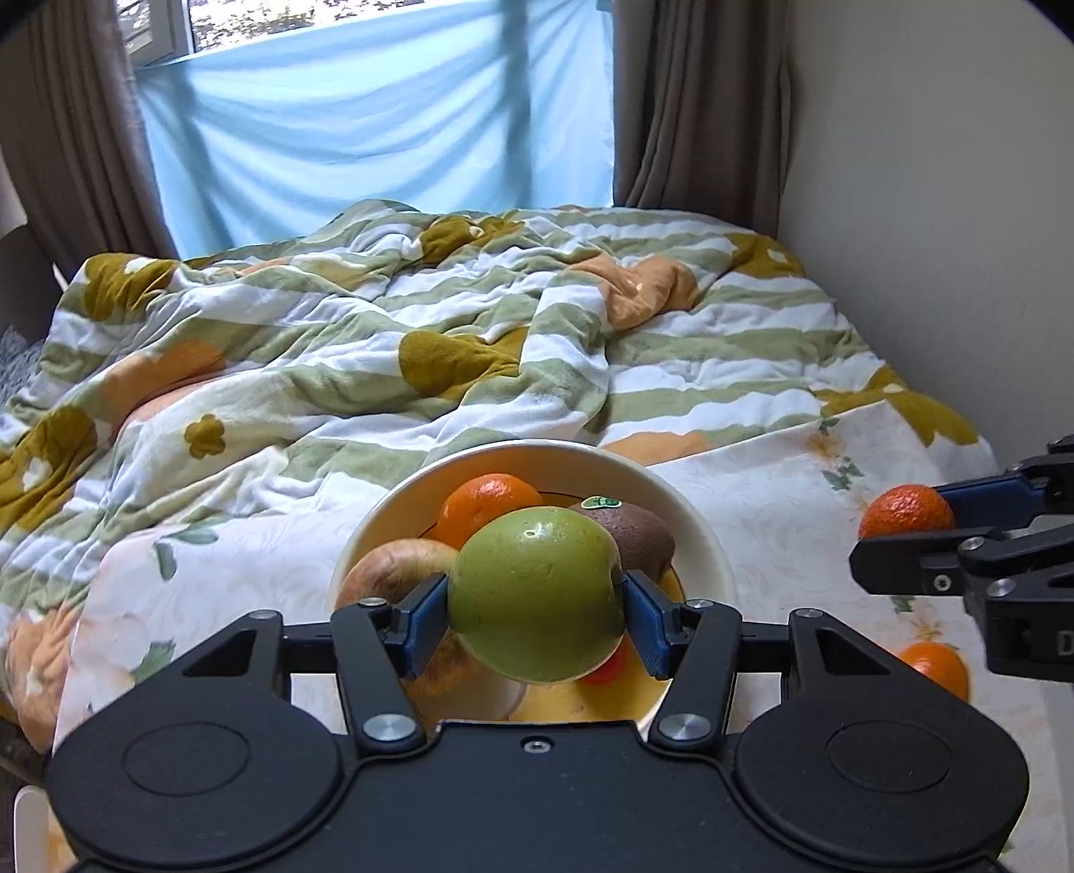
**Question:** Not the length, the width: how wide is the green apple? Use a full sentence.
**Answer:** To grasp the green apple, the gripper must open about 4.5 centimeters.

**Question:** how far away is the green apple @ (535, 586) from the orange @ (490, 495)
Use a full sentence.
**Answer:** The distance from the orange @ (490, 495) to the green apple @ (535, 586) is 12.1 centimeters.

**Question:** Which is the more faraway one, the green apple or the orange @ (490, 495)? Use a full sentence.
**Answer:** Between the green apple and the orange @ (490, 495), the one lying at greater depth is the orange.

